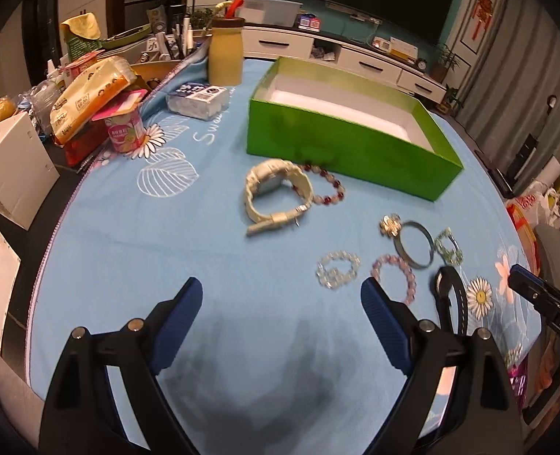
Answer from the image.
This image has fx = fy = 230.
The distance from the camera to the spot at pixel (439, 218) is 25.5 centimeters.
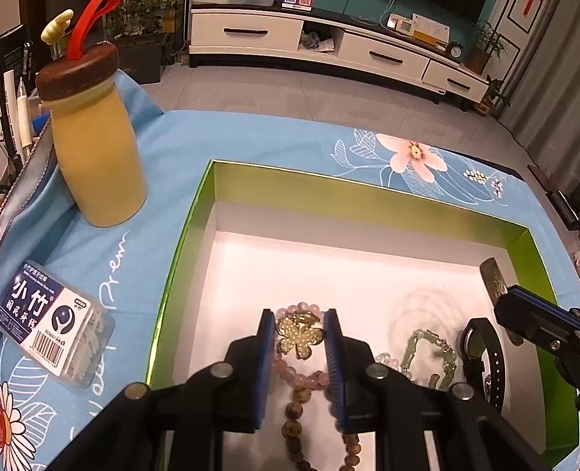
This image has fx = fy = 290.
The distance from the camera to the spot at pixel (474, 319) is 18.7 centimeters.
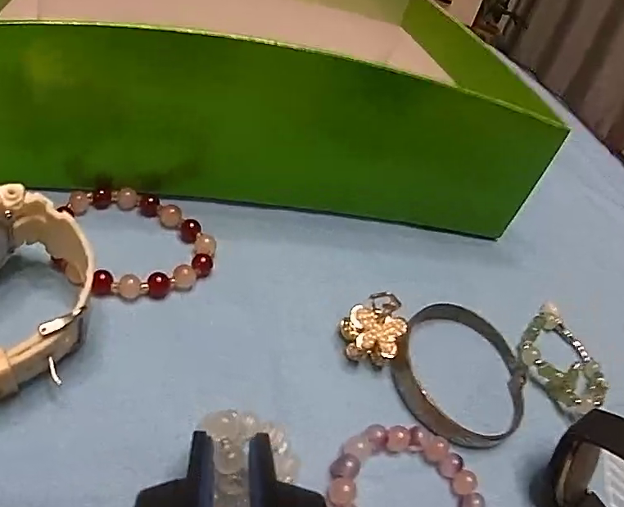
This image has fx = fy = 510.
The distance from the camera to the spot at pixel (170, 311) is 15.9 centimeters.
